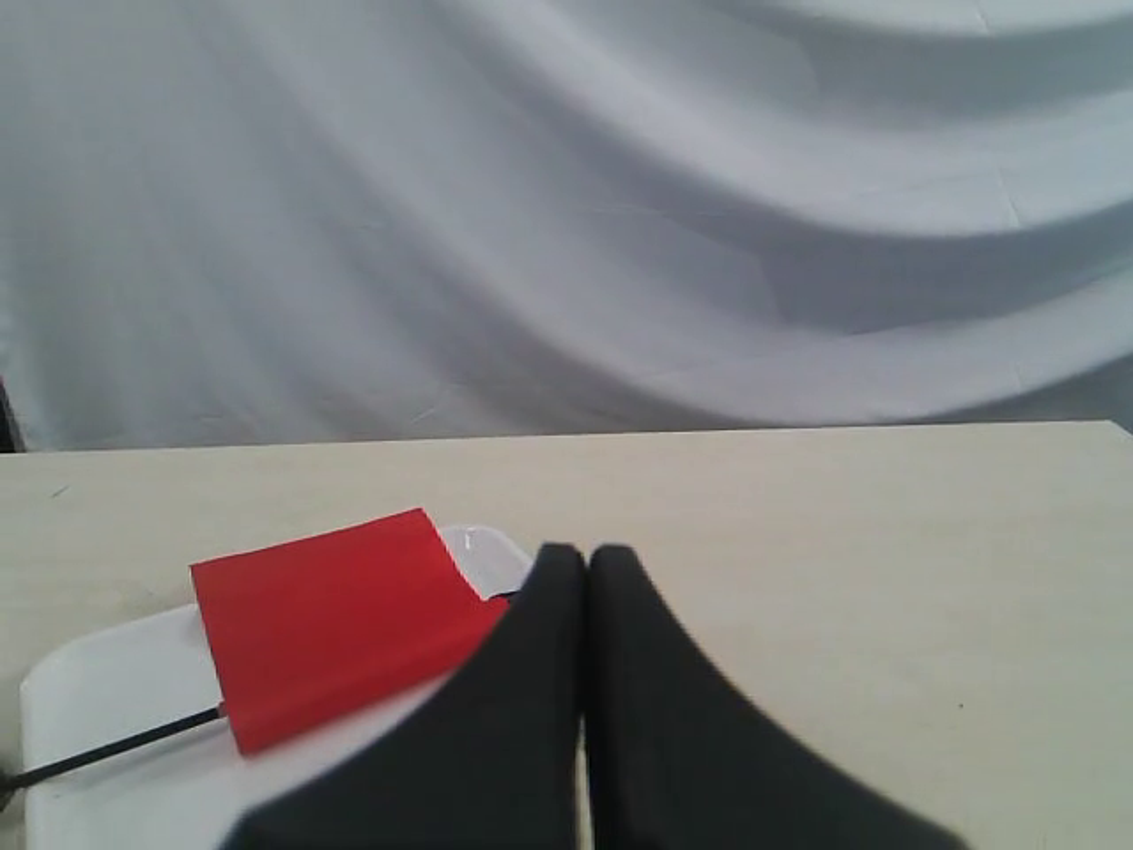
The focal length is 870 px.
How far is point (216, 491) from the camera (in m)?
0.62
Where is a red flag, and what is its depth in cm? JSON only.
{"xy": [324, 624], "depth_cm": 46.0}
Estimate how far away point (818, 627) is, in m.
0.47
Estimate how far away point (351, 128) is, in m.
0.69
